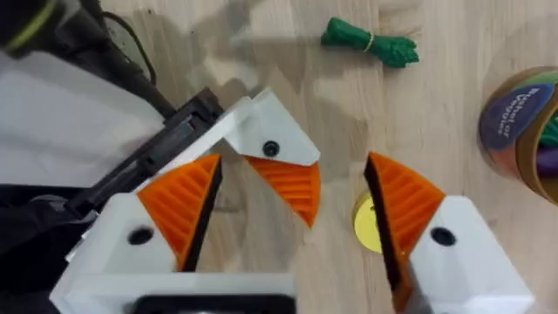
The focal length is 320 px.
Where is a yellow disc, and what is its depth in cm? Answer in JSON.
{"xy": [364, 225], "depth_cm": 39.9}
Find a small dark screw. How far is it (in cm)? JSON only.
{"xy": [270, 146], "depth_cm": 19.6}
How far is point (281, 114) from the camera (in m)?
0.192
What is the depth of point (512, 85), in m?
0.356
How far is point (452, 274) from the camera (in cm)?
10.3
